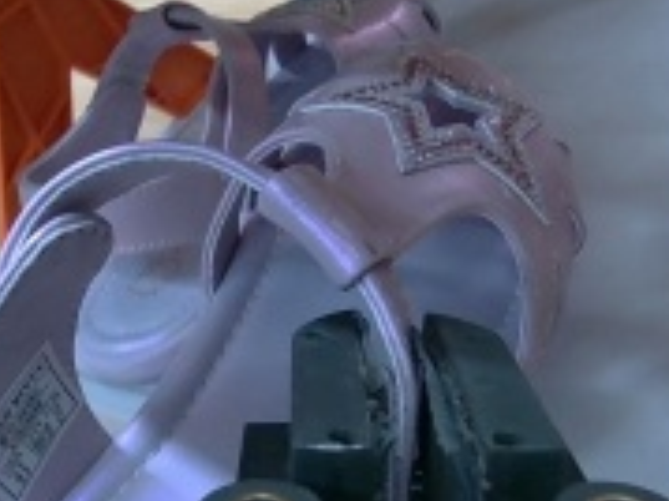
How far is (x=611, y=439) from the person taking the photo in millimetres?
167

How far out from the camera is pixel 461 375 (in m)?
0.09

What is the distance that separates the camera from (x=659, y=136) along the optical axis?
237 mm

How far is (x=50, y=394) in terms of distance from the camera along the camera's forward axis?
0.15m

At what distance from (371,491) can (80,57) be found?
25.9 centimetres

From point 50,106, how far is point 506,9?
17.5 cm

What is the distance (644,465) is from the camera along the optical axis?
0.526 feet

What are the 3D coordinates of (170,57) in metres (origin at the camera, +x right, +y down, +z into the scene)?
(-0.065, -0.076, 0.329)

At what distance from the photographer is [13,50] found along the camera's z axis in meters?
0.28

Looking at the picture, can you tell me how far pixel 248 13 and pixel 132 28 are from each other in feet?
0.72

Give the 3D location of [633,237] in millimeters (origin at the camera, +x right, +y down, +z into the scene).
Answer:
(76, -3, 210)

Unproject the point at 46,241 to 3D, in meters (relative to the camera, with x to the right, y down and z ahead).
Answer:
(-0.050, -0.001, 0.141)

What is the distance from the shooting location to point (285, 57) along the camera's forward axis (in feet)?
0.82

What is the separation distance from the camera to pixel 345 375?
0.295ft

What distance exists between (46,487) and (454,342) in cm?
9.9

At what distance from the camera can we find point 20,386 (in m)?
0.15

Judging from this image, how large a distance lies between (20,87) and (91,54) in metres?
0.03

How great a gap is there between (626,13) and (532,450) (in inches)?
10.04
